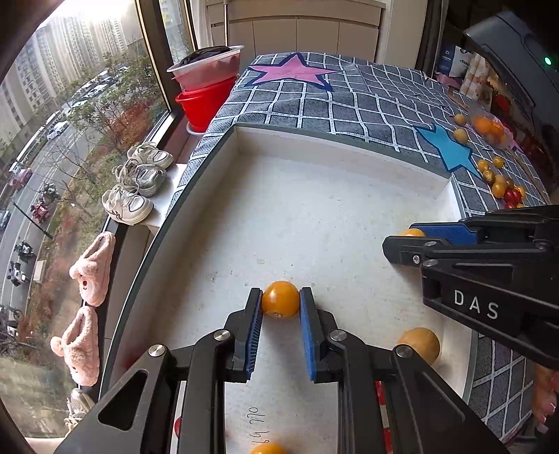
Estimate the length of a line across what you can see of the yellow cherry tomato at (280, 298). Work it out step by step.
Real span ~ 2.1 cm
Endpoints: (280, 280), (280, 317)
Apparent span = 317 - 280 = 37 px
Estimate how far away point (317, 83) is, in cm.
30.1
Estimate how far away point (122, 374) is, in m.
0.086
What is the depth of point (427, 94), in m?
0.332
